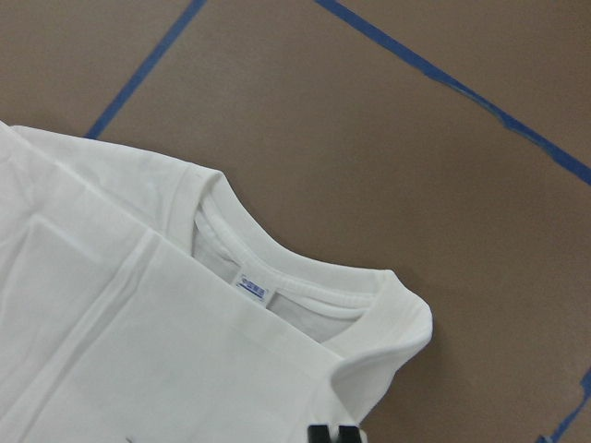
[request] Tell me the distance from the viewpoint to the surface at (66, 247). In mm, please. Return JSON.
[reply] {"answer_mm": 326}
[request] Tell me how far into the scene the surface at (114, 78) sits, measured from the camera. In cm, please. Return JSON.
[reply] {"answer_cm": 35.1}
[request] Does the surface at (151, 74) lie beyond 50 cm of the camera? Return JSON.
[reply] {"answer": false}
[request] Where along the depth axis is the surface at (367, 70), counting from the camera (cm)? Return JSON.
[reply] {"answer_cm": 32.7}
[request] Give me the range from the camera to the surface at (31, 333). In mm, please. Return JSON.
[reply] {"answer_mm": 322}
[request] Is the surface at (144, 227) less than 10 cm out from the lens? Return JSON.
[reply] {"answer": false}
